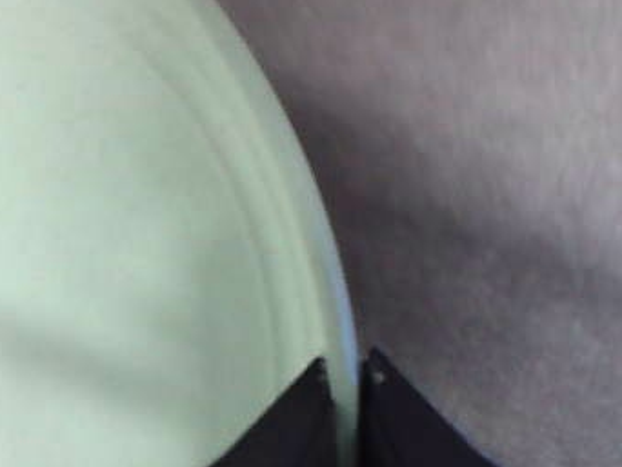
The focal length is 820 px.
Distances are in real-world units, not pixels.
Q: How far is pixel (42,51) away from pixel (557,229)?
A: 139 mm
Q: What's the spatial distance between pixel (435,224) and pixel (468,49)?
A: 52 mm
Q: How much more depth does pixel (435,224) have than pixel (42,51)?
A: 78 mm
